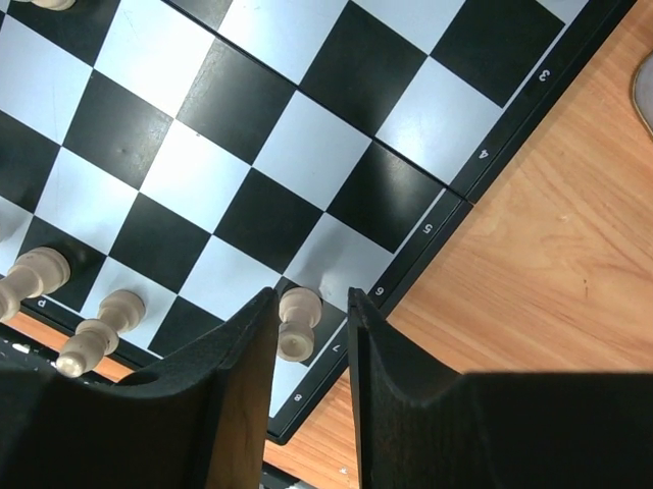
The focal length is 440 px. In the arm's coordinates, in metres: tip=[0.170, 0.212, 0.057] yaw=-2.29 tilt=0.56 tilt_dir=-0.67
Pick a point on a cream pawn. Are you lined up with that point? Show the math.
Cream pawn: pixel (297, 321)
Spot straight below the gripper: (317, 271)
Error right in the picture ≈ -0.006 m
Error up in the picture ≈ -0.012 m
Picture right, in the arm's axes = (cos(yaw), sin(yaw)) = (cos(-2.29), sin(-2.29)) = (-0.659, -0.752)
Picture up, in the arm's axes = (-sin(yaw), cos(yaw)) = (0.752, -0.659)
Move = error right * picture right + error up * picture up = -0.006 * (-0.659, -0.752) + (-0.012) * (0.752, -0.659) = (-0.005, 0.012) m
Goal = tip + move = (0.170, 0.212) + (-0.005, 0.012) = (0.165, 0.224) m
Length of the move = sqrt((-0.005)^2 + 0.012^2) = 0.013 m
Lined up (within 0.02 m)? 0.013 < 0.02, so yes
